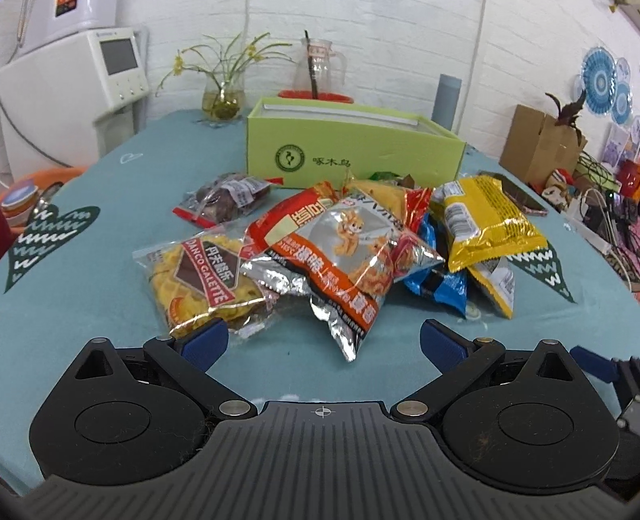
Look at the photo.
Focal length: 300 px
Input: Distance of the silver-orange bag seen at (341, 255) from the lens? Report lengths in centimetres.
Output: 19.7 cm
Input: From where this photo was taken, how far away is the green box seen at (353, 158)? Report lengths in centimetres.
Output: 35.3 cm
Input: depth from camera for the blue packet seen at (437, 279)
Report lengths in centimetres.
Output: 23.2 cm
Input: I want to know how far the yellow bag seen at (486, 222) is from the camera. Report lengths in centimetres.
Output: 22.7 cm
